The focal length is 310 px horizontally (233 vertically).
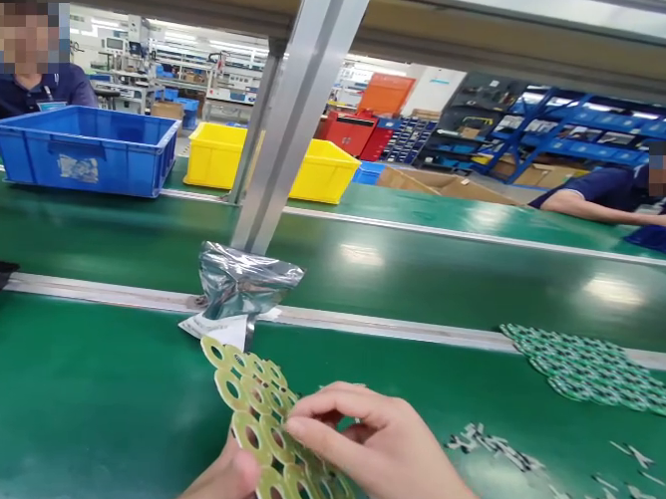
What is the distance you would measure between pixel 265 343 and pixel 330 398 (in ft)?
0.566

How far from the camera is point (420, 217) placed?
1180 mm

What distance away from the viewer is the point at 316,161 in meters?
0.811

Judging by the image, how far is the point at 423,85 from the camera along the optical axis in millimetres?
5015

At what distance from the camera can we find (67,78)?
74.9 cm

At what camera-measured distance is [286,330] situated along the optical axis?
433 millimetres

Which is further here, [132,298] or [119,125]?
[119,125]

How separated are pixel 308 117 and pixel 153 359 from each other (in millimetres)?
346

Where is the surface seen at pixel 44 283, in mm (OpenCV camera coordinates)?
(-389, 68, 345)

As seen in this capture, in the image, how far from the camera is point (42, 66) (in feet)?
2.195

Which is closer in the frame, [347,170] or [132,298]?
[132,298]

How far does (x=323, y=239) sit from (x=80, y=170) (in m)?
1.780

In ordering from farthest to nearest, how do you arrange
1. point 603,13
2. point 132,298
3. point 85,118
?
1. point 85,118
2. point 132,298
3. point 603,13

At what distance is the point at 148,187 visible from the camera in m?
0.621

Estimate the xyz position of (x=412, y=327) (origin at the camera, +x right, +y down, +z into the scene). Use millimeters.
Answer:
(110, 153, 561)

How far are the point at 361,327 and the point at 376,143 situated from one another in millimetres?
5525

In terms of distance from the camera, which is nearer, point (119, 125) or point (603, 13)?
point (603, 13)

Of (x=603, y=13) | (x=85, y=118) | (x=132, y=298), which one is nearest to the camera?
(x=603, y=13)

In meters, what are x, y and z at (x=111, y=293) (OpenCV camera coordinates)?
(-0.294, 0.084, 0.371)

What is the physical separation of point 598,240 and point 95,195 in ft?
5.709

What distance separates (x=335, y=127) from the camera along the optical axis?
466.4 centimetres

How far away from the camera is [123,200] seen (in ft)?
2.055

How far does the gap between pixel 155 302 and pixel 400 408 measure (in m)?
0.313
